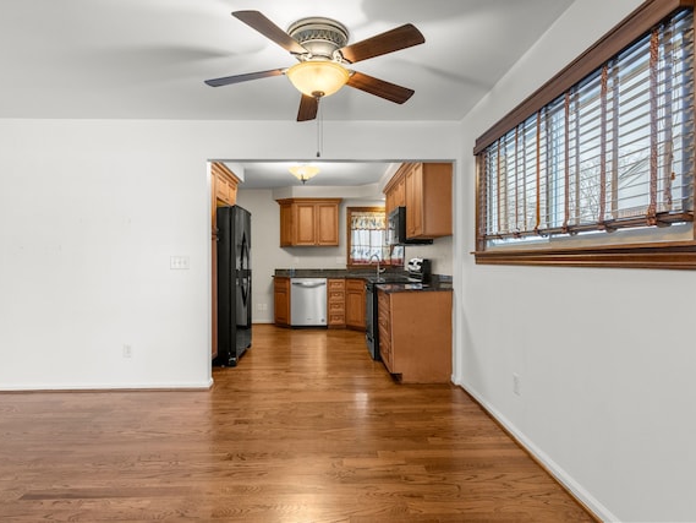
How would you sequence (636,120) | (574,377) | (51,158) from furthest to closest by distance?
(51,158) → (574,377) → (636,120)

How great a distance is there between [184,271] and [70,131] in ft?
4.98

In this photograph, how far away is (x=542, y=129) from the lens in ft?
7.78

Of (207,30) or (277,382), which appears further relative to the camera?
(277,382)

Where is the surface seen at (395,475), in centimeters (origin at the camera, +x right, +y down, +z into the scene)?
(25, 112, 218)

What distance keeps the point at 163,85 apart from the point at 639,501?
3422mm

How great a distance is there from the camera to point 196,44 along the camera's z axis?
2305 millimetres

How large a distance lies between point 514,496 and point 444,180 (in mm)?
2645

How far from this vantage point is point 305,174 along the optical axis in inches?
213

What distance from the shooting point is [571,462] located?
2.05 meters

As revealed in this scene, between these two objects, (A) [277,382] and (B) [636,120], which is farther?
(A) [277,382]

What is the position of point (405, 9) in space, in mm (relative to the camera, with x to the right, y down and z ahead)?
(275, -1213, 2011)

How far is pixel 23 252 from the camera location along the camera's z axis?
3.48 meters

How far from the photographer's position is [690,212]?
4.56 ft

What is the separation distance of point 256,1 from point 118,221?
2.41 metres

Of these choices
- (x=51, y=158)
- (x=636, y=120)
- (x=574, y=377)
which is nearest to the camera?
(x=636, y=120)

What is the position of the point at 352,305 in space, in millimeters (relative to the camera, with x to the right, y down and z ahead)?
(72, 699, 6599)

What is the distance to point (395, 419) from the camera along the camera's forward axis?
2.92 m

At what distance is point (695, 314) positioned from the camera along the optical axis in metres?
1.37

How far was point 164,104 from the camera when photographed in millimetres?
3191

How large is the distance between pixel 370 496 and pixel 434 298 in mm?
2094

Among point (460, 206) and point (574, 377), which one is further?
point (460, 206)

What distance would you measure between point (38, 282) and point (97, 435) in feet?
5.37
